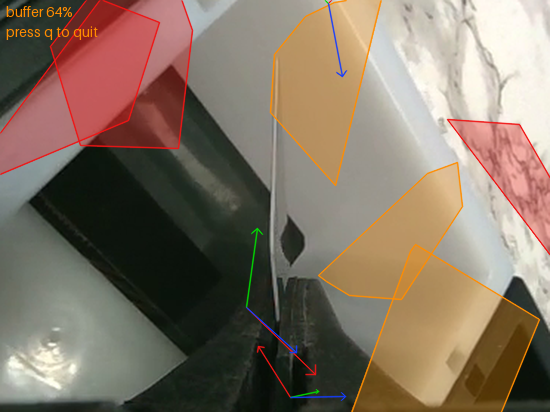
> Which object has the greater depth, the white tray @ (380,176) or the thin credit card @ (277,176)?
the thin credit card
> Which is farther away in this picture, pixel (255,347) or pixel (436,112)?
pixel (436,112)
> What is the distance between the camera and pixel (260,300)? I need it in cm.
12.4 centimeters
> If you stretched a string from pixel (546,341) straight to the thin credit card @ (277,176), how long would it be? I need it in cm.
9.8 centimeters
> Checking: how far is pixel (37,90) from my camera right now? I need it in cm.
10.0 centimeters
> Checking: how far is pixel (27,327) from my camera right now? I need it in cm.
17.4 centimeters
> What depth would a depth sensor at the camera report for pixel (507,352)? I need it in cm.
19.1 centimeters
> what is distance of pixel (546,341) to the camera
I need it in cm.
19.3 centimeters
